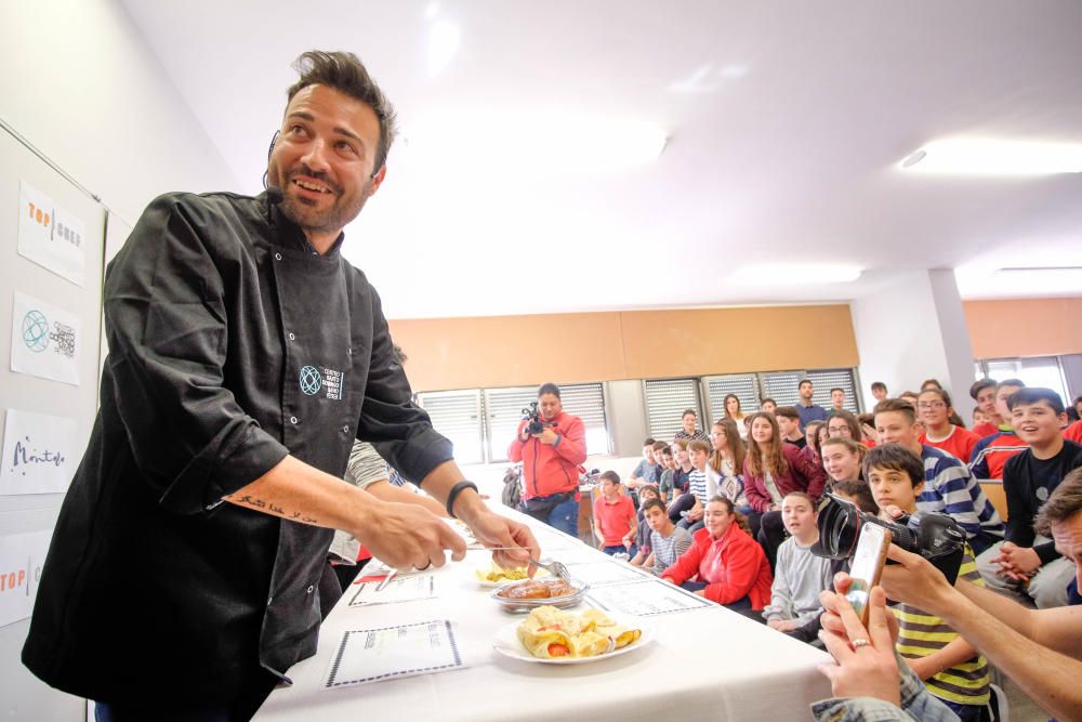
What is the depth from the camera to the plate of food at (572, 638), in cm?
79.5
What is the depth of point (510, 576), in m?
1.355
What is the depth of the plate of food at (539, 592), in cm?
109.8
